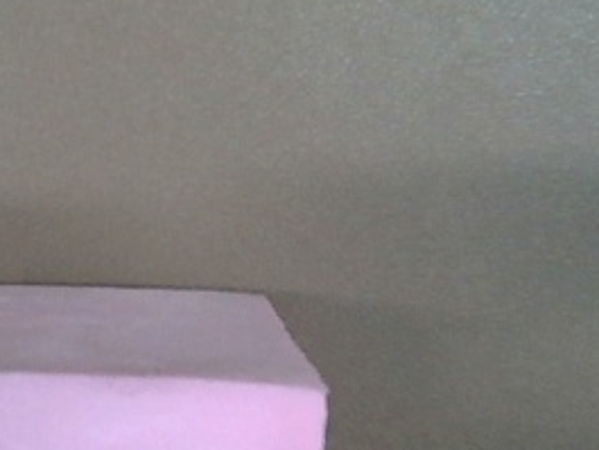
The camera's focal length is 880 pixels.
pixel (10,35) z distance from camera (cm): 16
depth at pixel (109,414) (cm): 10
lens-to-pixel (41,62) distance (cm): 16
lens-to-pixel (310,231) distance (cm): 18
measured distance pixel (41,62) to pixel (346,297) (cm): 8
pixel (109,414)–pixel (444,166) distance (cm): 10
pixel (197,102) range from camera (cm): 17
